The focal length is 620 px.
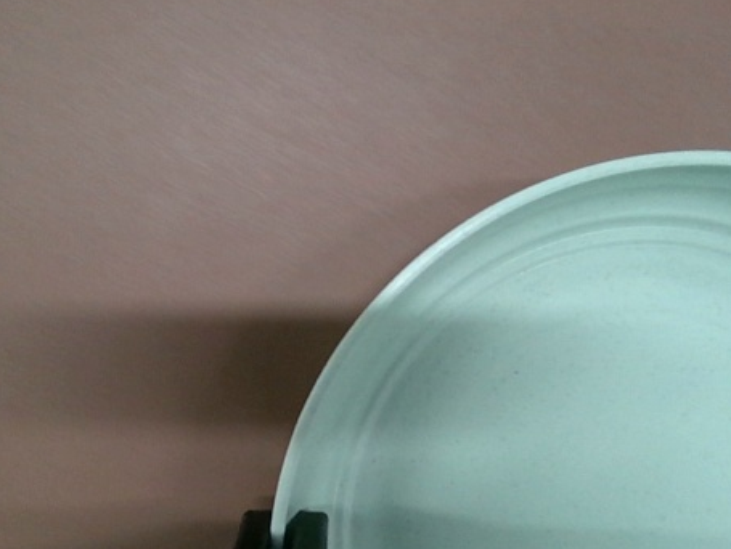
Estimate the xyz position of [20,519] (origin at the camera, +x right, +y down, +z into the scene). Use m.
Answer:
(-0.093, 0.066, 0.157)

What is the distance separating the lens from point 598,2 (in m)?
0.17

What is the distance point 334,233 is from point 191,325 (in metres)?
0.04

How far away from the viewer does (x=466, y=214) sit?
165 mm

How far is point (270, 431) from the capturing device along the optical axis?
0.16m

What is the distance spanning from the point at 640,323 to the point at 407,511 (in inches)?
3.04

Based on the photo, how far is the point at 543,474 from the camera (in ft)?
0.54

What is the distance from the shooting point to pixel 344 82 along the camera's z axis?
0.16 meters

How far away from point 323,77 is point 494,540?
129 millimetres

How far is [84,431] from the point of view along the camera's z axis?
15.8 centimetres

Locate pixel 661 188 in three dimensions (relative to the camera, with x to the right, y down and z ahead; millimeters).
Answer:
(69, -20, 151)

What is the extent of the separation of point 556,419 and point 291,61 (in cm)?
11.4

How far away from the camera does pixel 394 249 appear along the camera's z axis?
0.537 feet

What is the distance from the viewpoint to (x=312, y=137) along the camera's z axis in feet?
0.53

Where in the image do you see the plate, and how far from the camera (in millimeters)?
(574, 405), 164 millimeters
